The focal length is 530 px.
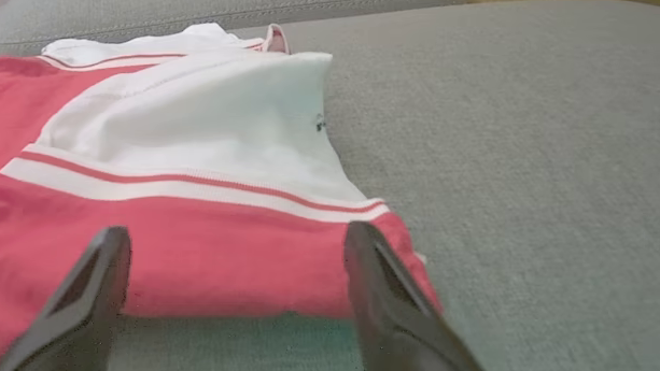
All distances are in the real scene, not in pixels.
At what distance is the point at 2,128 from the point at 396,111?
7.99 inches

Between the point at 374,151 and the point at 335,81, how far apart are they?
74 mm

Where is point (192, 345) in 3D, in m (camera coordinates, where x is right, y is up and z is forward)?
(-0.044, -0.052, 0.167)

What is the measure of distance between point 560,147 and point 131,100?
190 millimetres

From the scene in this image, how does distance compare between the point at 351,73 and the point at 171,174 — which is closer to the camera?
the point at 171,174

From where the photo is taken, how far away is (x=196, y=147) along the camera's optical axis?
216 mm

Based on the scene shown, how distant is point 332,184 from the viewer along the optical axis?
0.688 feet

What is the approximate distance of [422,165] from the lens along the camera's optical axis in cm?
24.4

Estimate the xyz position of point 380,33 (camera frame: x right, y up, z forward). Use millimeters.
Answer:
(33, 103, 375)

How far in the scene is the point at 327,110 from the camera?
28.0cm

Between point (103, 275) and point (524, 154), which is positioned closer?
point (103, 275)

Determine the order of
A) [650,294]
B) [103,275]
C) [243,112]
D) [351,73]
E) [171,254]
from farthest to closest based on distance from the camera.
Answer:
[351,73], [243,112], [650,294], [171,254], [103,275]

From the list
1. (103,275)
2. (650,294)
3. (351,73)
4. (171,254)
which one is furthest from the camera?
(351,73)

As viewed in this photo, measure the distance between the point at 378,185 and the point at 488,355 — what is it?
0.276 ft

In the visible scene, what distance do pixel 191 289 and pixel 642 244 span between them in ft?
0.531

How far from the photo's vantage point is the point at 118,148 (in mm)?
215

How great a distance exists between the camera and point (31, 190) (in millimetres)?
191

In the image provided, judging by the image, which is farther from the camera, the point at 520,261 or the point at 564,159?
the point at 564,159

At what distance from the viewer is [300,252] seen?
0.562 feet

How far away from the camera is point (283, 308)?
0.522 feet

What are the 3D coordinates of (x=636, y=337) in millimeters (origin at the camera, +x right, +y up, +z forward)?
(93, -47, 180)

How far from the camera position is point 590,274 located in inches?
7.81

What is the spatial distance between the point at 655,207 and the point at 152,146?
200 millimetres
